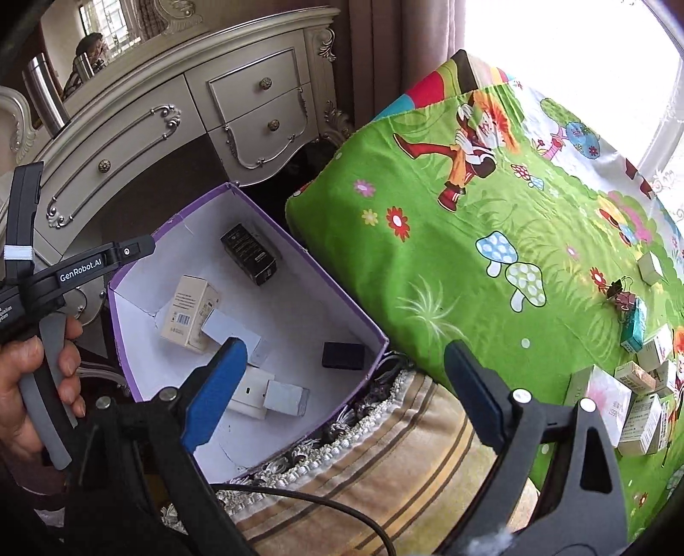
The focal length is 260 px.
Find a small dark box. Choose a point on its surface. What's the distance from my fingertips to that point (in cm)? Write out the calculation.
Where the fingertips would meet: at (348, 337), depth ≈ 12.9 cm
Small dark box: at (344, 355), depth ≈ 29.3 cm
Forward = object depth − fingertip depth = 29.3 − 12.9 = 16.4 cm
Right of the fingertips ≈ -0.3 cm
Down from the fingertips ≈ 6.8 cm
Total distance = √(forward² + right² + down²) = √(16.4² + (-0.3)² + 6.8²) = 17.8 cm
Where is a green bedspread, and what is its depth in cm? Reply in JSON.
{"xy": [492, 256], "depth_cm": 24.7}
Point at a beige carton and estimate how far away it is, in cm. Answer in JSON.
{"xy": [188, 314], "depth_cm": 29.7}
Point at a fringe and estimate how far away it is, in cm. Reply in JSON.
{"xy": [340, 430], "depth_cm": 17.0}
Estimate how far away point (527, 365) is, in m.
0.19
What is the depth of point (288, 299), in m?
0.35
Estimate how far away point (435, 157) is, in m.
0.30
